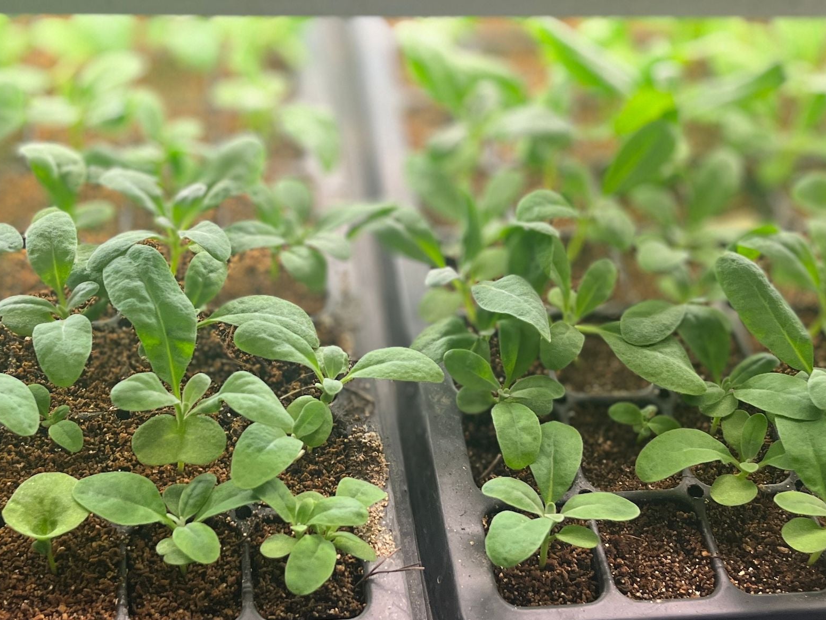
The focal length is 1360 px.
Q: Distance of the green seedling leaf @ 764,311 from the lens? A rough figure will do. Write numbers in words.
A: four hundred fifty-five millimetres
